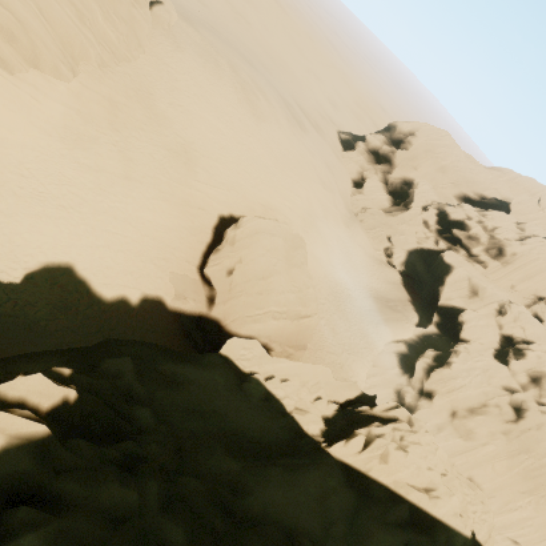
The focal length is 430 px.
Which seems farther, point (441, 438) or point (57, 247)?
point (441, 438)

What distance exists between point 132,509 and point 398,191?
70.1 meters

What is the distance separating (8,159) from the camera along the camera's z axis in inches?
831

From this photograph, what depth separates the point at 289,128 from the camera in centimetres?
5208

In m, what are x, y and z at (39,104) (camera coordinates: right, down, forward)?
(-13.37, -9.66, 23.00)

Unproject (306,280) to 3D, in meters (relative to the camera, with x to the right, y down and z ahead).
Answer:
(2.33, 0.41, 30.76)

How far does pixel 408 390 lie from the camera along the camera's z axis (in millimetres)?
38297

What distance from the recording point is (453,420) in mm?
35800

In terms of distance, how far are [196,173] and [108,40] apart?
11030 millimetres

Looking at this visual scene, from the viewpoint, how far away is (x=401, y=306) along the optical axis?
49.9 m

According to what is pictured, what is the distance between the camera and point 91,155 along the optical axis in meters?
24.7

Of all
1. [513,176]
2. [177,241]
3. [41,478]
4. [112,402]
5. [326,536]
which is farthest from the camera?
[513,176]

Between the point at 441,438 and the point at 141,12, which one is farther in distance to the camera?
the point at 441,438

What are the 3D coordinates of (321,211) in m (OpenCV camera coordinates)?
(5.44, -7.30, 49.08)

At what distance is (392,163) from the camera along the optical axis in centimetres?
7684

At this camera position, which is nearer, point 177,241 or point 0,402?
point 0,402

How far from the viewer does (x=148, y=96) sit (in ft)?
99.4

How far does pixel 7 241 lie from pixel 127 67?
16974 mm

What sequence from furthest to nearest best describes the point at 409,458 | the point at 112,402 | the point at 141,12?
1. the point at 141,12
2. the point at 409,458
3. the point at 112,402

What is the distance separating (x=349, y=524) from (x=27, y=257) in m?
18.0

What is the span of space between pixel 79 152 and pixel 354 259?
1386 inches

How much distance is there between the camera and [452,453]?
33819 millimetres

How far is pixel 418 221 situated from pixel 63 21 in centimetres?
5360
